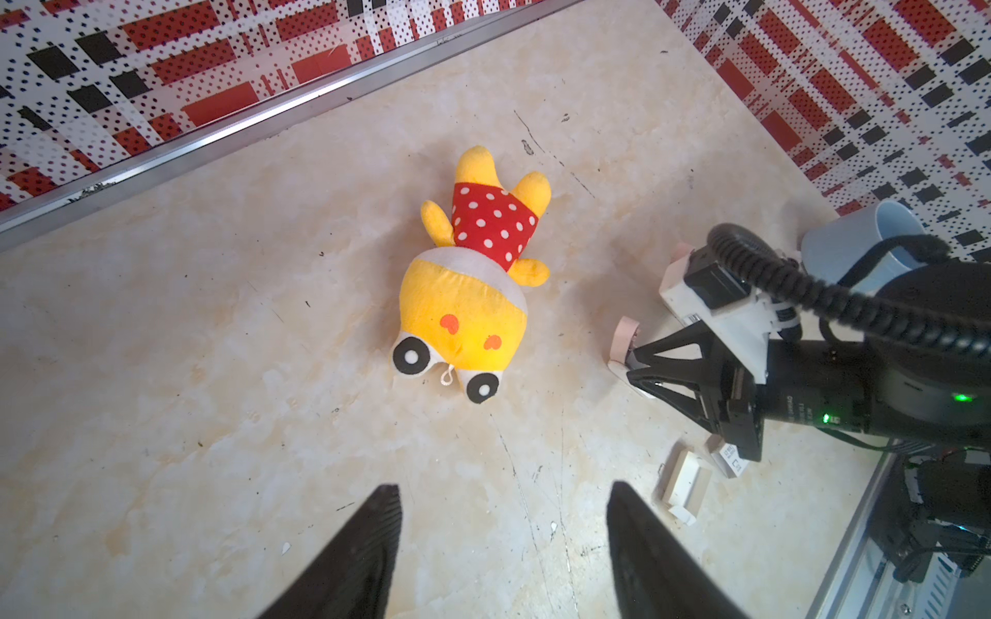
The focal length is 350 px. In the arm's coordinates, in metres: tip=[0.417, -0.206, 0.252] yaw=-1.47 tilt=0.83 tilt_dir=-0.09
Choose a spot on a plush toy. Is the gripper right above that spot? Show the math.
Plush toy: at (462, 304)
Spot straight below the gripper: (444, 461)
Gap right in the image: about 0.003 m
Gap up in the image: about 0.111 m
Image right, in the arm's axes = (cos(yaw), sin(yaw)) = (cos(-1.47), sin(-1.47)) = (0.101, -0.995)
Image up, in the arm's axes = (-sin(yaw), cos(yaw)) = (0.995, 0.101)
Move = gap right * image right + gap up * image up = 0.003 * (0.101, -0.995) + 0.111 * (0.995, 0.101) = (0.111, 0.008) m
Goal = tip + move = (0.417, -0.206) + (0.111, 0.008) = (0.528, -0.198) m
Distance to move = sqrt(0.111^2 + 0.008^2) = 0.111 m
Lined up (within 0.02 m)? 0.111 >= 0.02, so no
